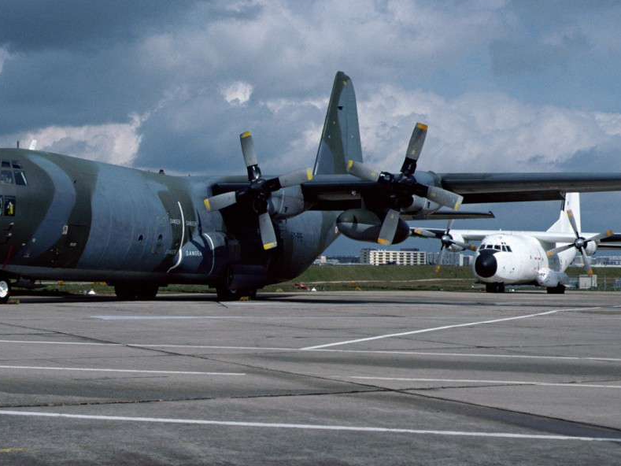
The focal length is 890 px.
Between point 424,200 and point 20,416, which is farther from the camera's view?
point 424,200

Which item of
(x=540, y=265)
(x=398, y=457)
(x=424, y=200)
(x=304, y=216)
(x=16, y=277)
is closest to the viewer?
(x=398, y=457)

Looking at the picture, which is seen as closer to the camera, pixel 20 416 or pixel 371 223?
pixel 20 416

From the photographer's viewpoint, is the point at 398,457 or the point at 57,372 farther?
the point at 57,372

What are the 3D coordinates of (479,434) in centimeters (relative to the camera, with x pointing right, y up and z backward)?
(133, -158, -707)

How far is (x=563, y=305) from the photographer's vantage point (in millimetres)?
32900

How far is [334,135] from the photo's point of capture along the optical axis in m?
39.1

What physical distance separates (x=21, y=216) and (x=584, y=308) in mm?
18810

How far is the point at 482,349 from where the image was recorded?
14.5m

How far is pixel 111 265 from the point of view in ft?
94.0

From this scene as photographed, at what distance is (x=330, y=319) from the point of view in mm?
21356

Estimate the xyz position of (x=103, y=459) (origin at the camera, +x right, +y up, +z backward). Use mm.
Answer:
(-1391, -1519, -6080)

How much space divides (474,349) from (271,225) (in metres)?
18.5

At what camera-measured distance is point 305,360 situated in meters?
12.4

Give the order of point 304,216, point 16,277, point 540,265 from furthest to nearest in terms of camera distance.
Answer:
point 540,265 > point 304,216 > point 16,277

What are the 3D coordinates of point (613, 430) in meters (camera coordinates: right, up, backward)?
(2.45, -1.59, -7.27)

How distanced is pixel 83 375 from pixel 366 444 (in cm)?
471

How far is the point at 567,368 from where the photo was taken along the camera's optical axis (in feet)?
38.6

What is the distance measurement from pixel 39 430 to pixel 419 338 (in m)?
10.3

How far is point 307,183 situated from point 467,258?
1298 inches

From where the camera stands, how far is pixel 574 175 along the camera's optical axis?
30.1 m

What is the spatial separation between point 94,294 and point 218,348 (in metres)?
26.4

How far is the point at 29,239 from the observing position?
25.7m
